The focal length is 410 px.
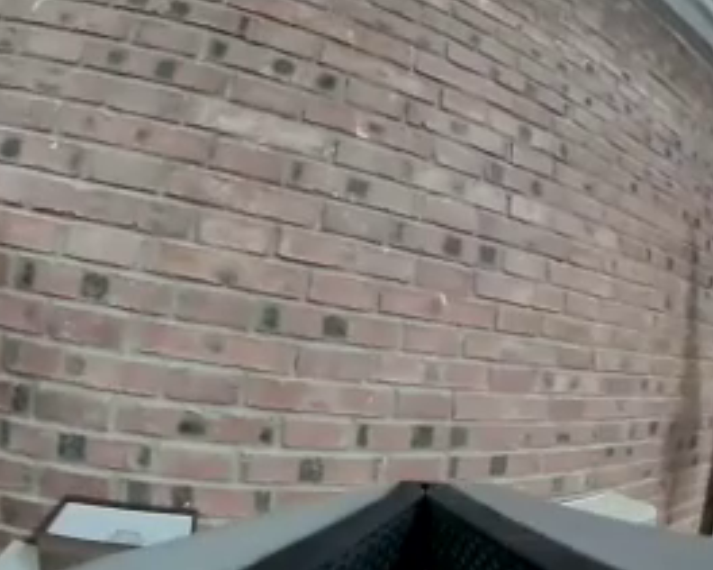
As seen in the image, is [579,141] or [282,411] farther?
[579,141]

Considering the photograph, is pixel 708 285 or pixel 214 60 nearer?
pixel 214 60

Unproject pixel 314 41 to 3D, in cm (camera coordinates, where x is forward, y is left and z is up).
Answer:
(67.9, 8.5, 43.7)

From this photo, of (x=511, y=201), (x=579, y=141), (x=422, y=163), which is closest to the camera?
(x=422, y=163)

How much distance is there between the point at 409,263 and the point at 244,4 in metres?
0.552

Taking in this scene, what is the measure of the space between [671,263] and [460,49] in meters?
0.843

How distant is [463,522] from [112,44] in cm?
78.4

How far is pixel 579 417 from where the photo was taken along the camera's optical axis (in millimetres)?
812

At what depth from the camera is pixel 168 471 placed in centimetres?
56.5

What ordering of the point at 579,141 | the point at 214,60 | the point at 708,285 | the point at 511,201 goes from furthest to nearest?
1. the point at 708,285
2. the point at 579,141
3. the point at 511,201
4. the point at 214,60

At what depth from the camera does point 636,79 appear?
98.9 centimetres

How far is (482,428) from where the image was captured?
2.395ft

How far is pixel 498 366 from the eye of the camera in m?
0.751

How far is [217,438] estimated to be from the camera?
59.1 centimetres

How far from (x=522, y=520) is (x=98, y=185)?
67.0 centimetres

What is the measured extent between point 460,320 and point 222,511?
0.516 metres

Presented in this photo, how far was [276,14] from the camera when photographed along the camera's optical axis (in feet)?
2.162

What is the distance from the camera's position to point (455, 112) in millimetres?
760

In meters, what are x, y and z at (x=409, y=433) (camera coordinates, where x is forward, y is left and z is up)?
(0.685, -0.088, -0.261)

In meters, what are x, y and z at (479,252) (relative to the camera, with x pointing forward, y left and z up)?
(0.755, -0.234, 0.063)

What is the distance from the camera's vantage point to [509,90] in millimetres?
812

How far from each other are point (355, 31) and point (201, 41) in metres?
0.281

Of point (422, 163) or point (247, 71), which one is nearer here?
point (247, 71)
